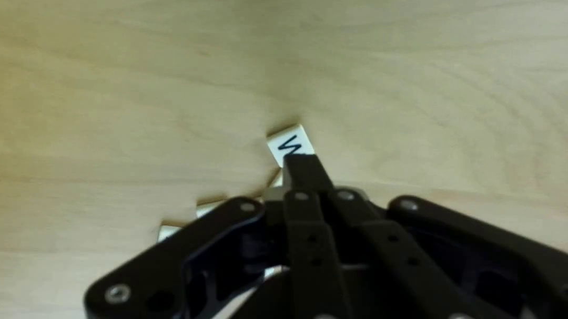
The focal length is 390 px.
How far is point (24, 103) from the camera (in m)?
0.174
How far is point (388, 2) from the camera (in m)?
0.158
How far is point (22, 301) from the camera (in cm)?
24.8
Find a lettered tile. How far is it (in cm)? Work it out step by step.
Pixel: (288, 142)
Endpoints: (272, 153), (307, 138)
Span in pixels = √((307 - 272)² + (153 - 138)²) = 38 px
True span ≈ 1.9 cm
Distance from the camera = focal length · true span / span in pixels = 390 · 1.9 / 38 = 19.5 cm
